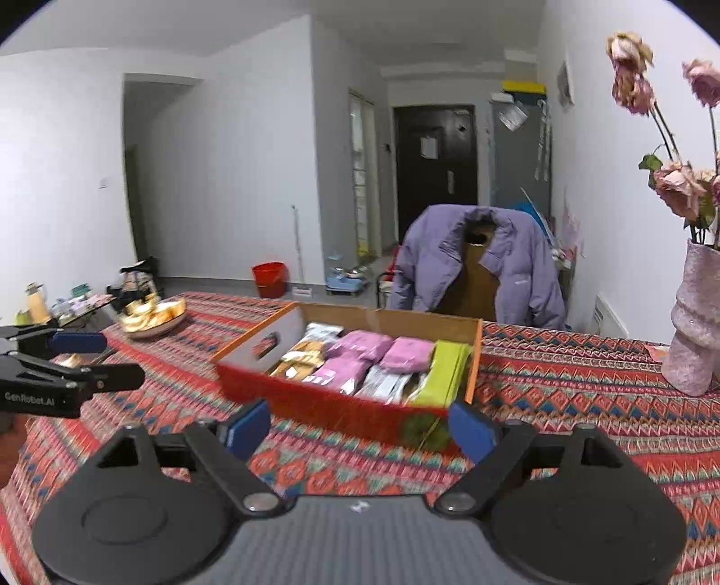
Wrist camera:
- Check whether the surface at (303, 154) lies at a greater depth than the surface at (483, 141). (yes/no)
- No
- Check whether the surface at (549, 410) lies at a greater depth than the surface at (143, 186). (yes/no)
- No
- Check whether the surface at (218, 185) lies at a greater depth than the surface at (592, 272). (yes/no)
- Yes
- What is the distance between the camera and the surface at (462, 155) in m? Reply in plain English.
- Estimated at 4.03 m.
- How far would I have to move to get from the surface at (218, 185) to the surface at (549, 410) in a straight line in m? Reply in plain English.
- ~3.53 m
